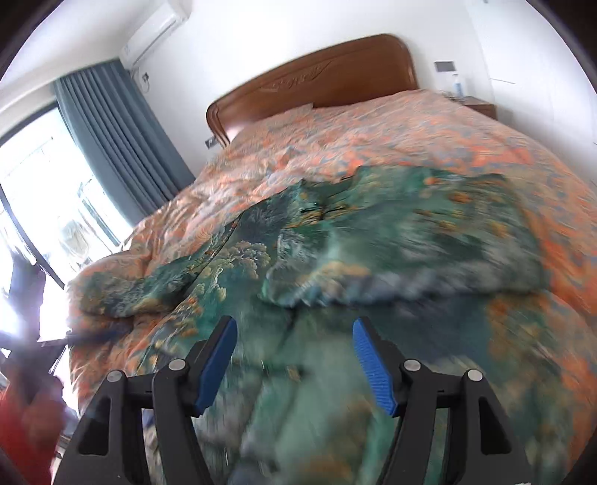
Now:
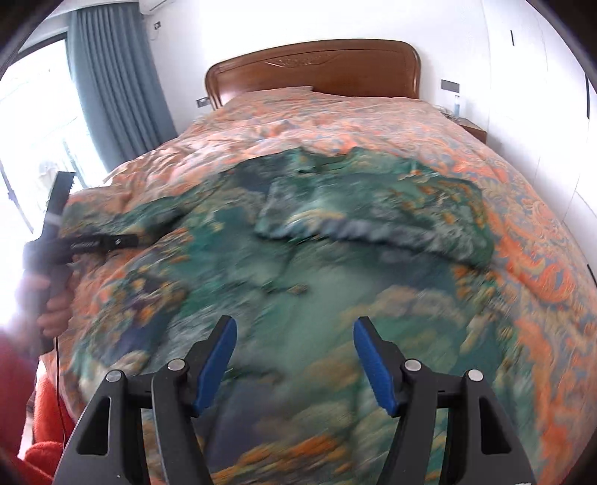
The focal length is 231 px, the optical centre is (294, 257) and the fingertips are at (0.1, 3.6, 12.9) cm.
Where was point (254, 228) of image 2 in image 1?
[259, 294]
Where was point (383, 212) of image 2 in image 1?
[417, 250]
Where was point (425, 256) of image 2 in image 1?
[457, 300]
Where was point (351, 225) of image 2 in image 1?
[380, 280]
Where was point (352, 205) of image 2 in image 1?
[376, 249]
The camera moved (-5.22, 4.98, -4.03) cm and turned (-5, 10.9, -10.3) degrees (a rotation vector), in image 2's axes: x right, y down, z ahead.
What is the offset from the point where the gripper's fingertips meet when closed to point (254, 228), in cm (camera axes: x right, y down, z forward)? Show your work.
Match in image 1: (259, 294)
Lens distortion: small
Corrected for the turn = (259, 294) rotated by (5, -10.9, 10.3) degrees = (208, 264)
Disparity in x = 208 - 254 = -46 px
Pixels from centre = 208 - 294 = -86 px
Depth = (focal length * move right - pixels from centre * move ahead) / disparity = (231 * (-5.22) - (-86) * (-4.03)) / (-46) = (-1205.82 - 346.58) / (-46) = -1552.4 / (-46) = 33.7 cm
Right of the camera = (x - centre x) * depth / focal length = (254 - 294) * 33.7 / 231 = -5.8 cm
Down from the camera = (y - centre y) * depth / focal length = (228 - 257) * 33.7 / 231 = -4.2 cm
From the fingertips = (right, down, depth) - fingertips = (-5.8, -4.2, 33.7) - (0.1, 3.6, 12.9) = (-5.9, -7.8, 20.8) cm
Would closing now pinch that exact spot? no
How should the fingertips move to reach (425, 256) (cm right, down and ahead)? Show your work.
Match in image 1: (457, 300)
Lens distortion: too large to triangulate
Depth by eye: about 24.1 cm
Right of the camera: about 15.5 cm
Down from the camera: about -0.2 cm
From the fingertips = (right, down, depth) - fingertips = (15.5, -0.2, 24.1) - (0.1, 3.6, 12.9) = (15.4, -3.8, 11.2) cm
Would closing now pinch that exact spot? no
